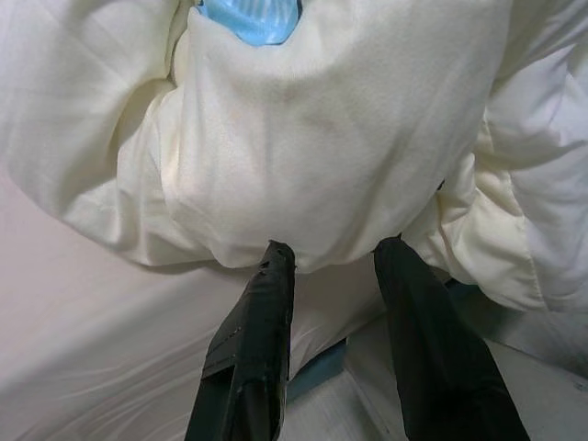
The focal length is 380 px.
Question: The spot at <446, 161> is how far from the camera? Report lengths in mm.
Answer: 114

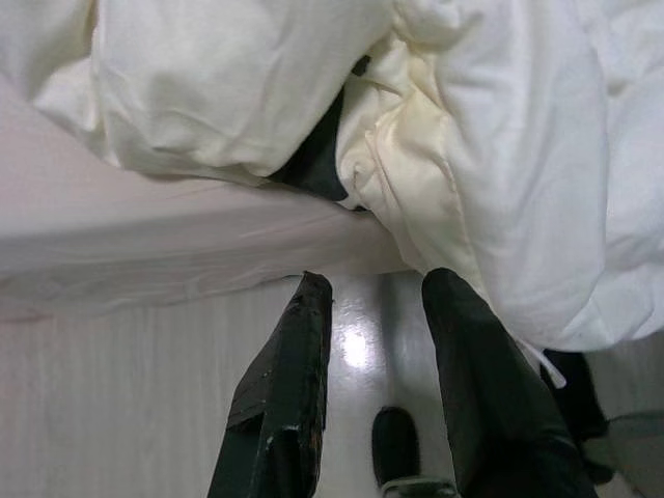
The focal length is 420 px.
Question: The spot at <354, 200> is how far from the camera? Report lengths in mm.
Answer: 202

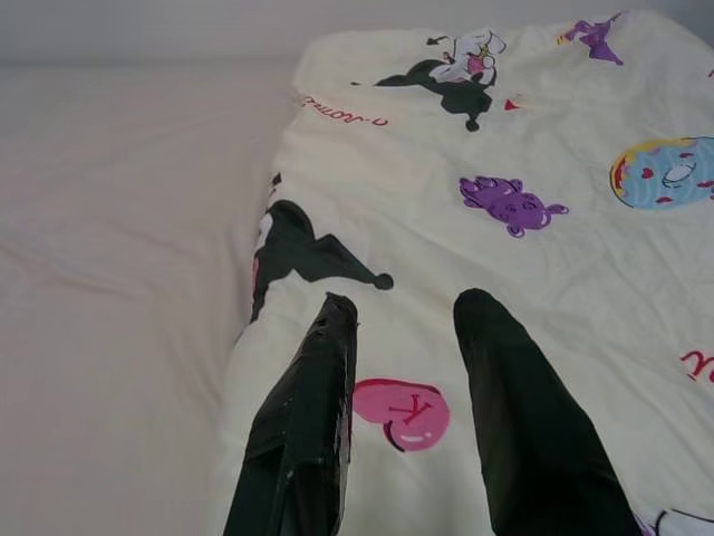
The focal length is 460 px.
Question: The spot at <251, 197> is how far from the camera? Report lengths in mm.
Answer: 519

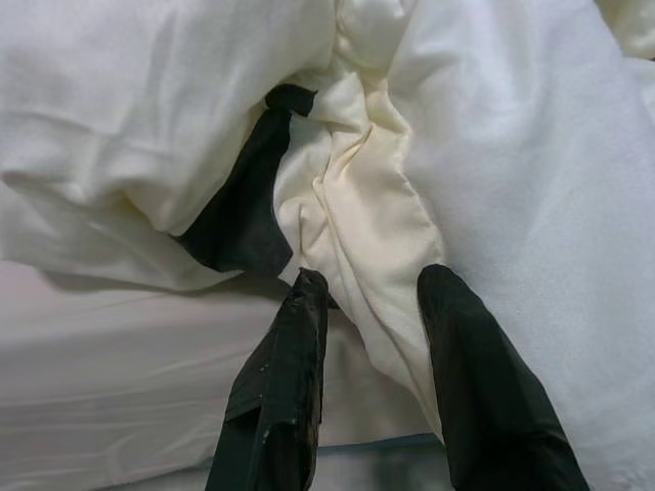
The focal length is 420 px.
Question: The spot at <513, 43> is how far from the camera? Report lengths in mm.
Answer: 107

